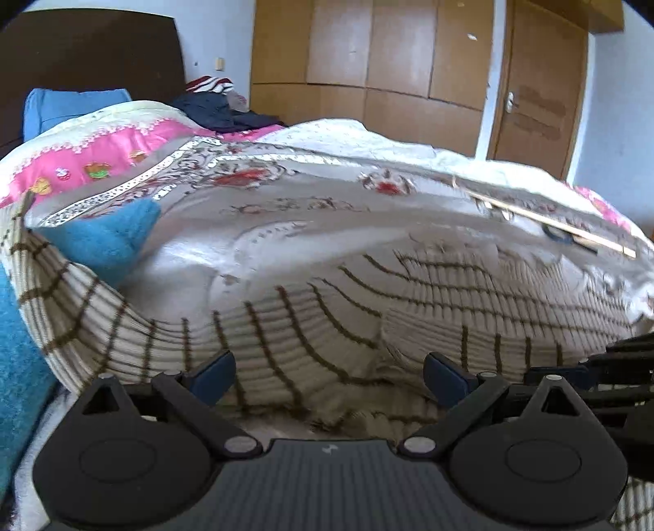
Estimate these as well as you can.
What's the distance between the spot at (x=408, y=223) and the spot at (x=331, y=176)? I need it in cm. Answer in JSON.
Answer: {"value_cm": 22.0}
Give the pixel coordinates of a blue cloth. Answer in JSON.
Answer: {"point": [102, 241]}
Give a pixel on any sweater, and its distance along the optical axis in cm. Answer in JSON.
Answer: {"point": [368, 311], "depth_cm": 22.2}
